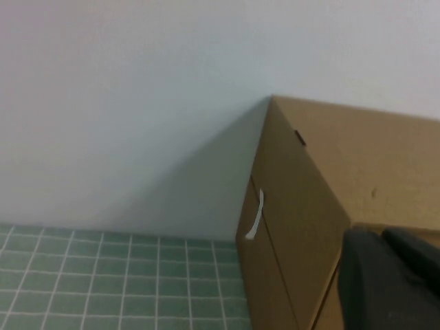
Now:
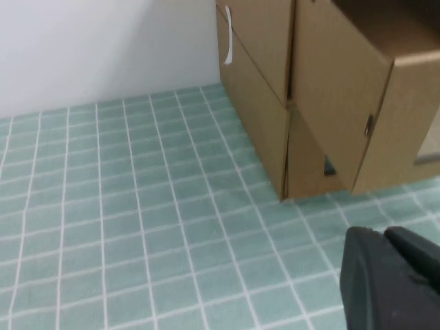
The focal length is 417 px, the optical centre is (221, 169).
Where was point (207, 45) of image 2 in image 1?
[231, 207]
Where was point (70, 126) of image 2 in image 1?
[68, 255]
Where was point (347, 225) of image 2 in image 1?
out of view
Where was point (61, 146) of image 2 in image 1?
[51, 281]
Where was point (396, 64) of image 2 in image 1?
out of view
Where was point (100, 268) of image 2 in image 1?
out of view
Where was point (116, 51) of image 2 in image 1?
[140, 192]
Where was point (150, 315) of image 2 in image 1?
out of view
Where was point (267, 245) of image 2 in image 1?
out of view
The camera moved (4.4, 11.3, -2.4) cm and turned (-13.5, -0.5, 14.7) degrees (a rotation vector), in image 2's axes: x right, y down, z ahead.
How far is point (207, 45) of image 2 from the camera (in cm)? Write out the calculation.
Same point in image 1: (231, 207)
Lens distortion: small
Corrected for the turn = (231, 207) rotated by (13.5, 0.5, -14.7) degrees = (231, 105)
Disparity in y = 105 − 45 = 60 px
Pixels from centre = 105 − 169 = -64 px
Depth = (focal length × move down − pixels from centre × move ahead) / disparity = (417 × 11.3 − (-64) × (-2.4)) / 60 = (4712.1 − 153.6) / 60 = 4558.5 / 60 = 76.0 cm
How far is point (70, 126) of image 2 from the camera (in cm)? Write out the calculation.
Same point in image 1: (68, 255)
Lens distortion: small
Corrected for the turn = (68, 255) rotated by (13.5, 0.5, -14.7) degrees = (90, 191)
Disparity in y = 191 − 126 = 65 px
Pixels from centre = 191 − 169 = 22 px
Depth = (focal length × move down − pixels from centre × move ahead) / disparity = (417 × 11.3 − 22 × (-2.4)) / 65 = (4712.1 − (-52.8)) / 65 = 4764.9 / 65 = 73.3 cm
